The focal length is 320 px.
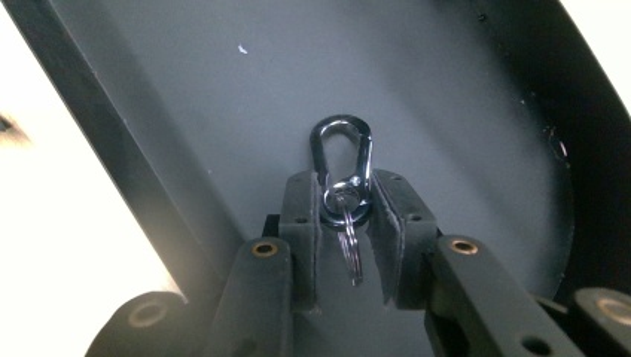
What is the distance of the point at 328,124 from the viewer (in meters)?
0.123

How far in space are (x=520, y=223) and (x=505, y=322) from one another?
100mm

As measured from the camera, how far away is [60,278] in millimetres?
125

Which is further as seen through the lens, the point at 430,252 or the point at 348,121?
the point at 348,121

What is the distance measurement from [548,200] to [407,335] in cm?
8.1

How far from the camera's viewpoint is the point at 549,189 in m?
0.133

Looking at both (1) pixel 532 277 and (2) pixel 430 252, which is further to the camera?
(1) pixel 532 277

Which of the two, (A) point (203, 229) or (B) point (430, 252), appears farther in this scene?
(A) point (203, 229)

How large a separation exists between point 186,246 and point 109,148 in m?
0.044

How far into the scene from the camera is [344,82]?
132mm

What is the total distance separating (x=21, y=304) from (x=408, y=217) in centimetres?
14.9

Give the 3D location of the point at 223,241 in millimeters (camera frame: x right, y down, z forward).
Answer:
(-36, 25, 128)

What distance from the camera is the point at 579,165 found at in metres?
0.128

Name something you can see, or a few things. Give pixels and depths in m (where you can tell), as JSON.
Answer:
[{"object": "key ring", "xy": [346, 203]}, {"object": "silver carabiner", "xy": [341, 152], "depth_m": 0.115}, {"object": "black oval tray", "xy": [223, 89], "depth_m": 0.129}]

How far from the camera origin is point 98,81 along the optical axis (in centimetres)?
12.8

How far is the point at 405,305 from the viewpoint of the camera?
0.079m

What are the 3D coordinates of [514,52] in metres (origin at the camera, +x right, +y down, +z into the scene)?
(0.081, -0.051, 0.131)

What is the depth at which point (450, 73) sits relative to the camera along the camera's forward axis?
133mm
